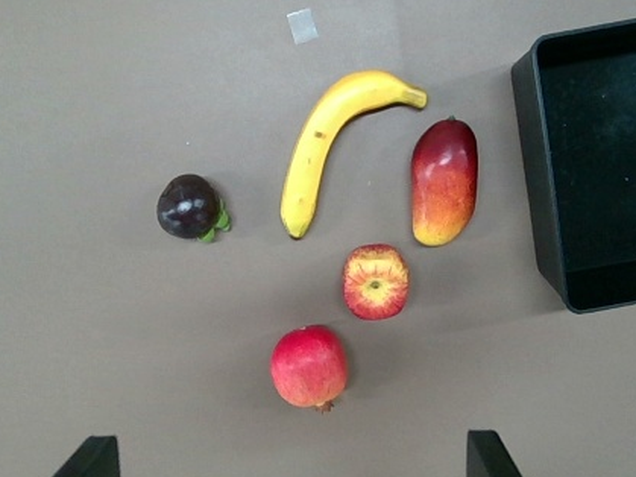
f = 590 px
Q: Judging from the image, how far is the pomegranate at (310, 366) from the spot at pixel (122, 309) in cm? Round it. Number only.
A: 22
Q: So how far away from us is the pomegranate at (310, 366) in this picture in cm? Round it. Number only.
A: 56
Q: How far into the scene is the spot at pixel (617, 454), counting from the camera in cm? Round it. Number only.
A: 63
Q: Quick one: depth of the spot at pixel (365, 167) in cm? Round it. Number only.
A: 59
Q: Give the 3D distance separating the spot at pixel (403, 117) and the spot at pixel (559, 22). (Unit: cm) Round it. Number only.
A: 18
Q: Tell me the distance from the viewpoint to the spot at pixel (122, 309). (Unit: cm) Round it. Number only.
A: 63
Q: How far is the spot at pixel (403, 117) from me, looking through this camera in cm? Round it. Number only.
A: 58
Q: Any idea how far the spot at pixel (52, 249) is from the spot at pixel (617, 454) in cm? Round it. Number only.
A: 64
